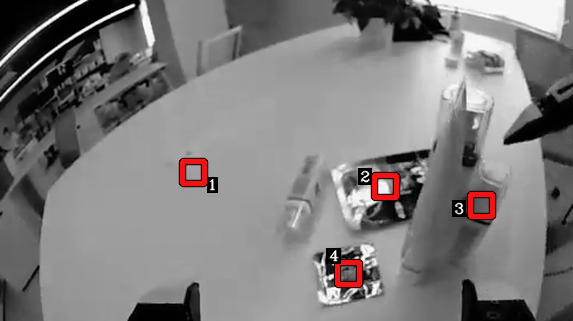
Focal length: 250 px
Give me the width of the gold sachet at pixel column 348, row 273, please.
6.3 cm.

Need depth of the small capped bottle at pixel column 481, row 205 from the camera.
15.7 cm.

